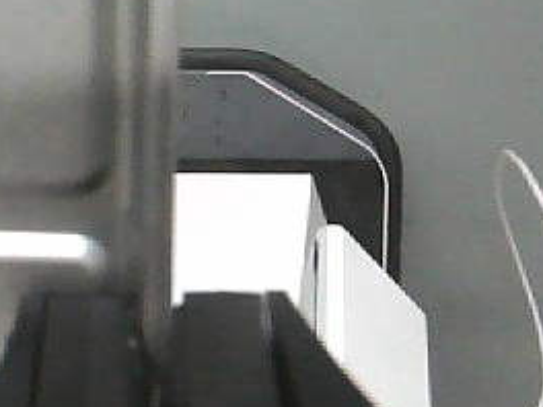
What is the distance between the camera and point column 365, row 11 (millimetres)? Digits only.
1016
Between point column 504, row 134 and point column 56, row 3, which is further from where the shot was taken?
point column 504, row 134
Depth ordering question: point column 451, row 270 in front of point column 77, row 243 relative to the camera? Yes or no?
No.
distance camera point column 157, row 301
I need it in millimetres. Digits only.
125
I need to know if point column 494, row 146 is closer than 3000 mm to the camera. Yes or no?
Yes.
